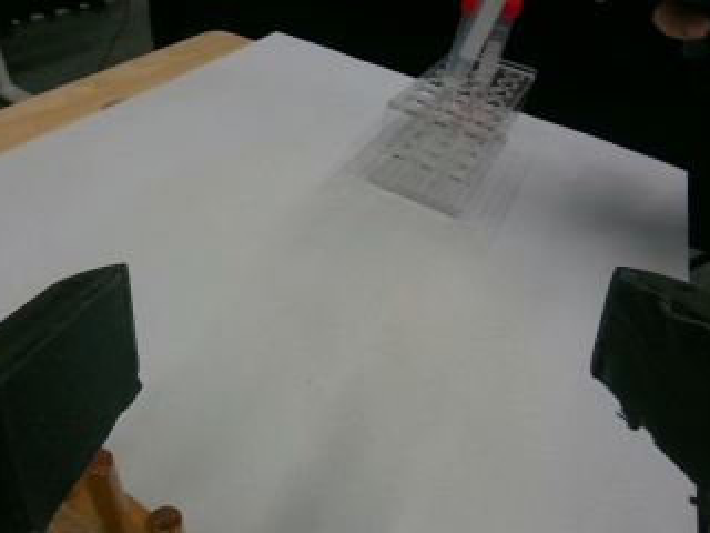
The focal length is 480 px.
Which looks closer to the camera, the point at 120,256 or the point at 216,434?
the point at 216,434

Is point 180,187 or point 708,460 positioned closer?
point 708,460

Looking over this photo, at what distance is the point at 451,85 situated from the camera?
404mm

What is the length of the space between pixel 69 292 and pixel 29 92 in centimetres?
198.8

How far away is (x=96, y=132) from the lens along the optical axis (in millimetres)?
396

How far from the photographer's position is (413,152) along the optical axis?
0.431 m

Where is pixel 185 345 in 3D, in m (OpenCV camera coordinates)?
(-0.095, 0.044, 0.262)

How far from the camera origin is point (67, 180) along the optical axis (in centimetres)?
34.5

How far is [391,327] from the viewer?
297 mm

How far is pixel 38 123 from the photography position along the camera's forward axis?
1.402ft

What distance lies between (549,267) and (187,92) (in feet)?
1.224

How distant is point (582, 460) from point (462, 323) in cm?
9.8

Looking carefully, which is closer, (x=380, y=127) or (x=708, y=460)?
(x=708, y=460)

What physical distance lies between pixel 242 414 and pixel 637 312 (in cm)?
20.1

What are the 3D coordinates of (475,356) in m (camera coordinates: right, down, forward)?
(0.071, 0.053, 0.292)

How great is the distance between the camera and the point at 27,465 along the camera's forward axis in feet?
0.187

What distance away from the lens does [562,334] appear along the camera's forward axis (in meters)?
0.318
